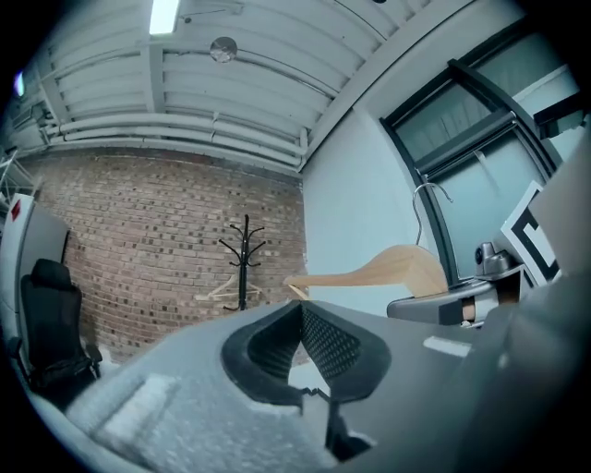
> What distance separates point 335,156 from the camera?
1234 millimetres.
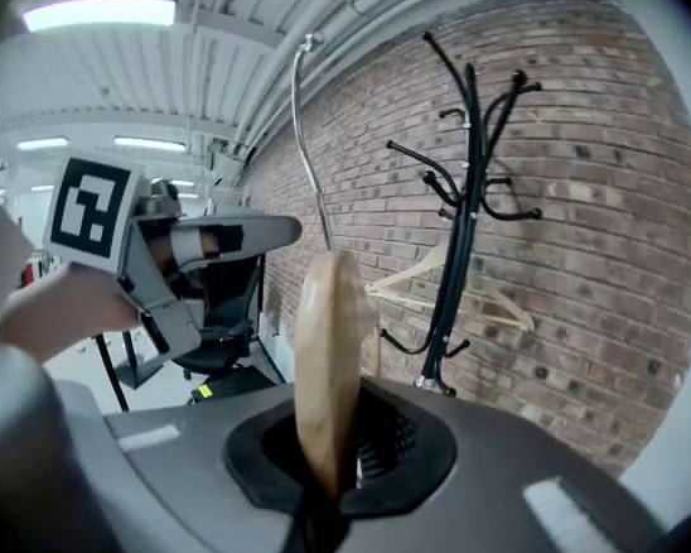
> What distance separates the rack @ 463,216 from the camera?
312 millimetres.
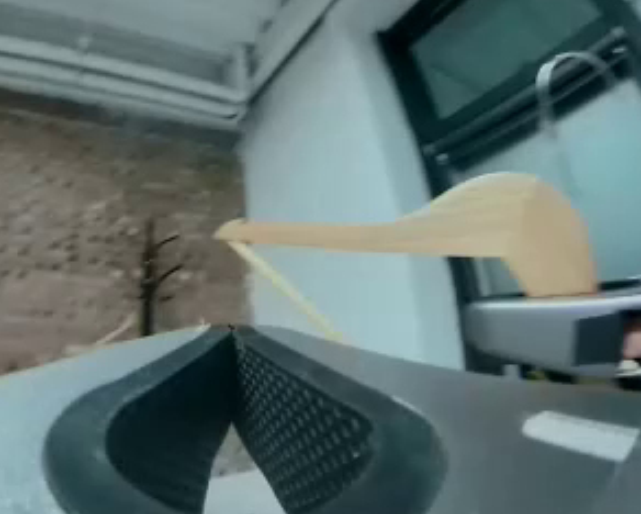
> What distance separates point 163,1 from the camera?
1248 millimetres.
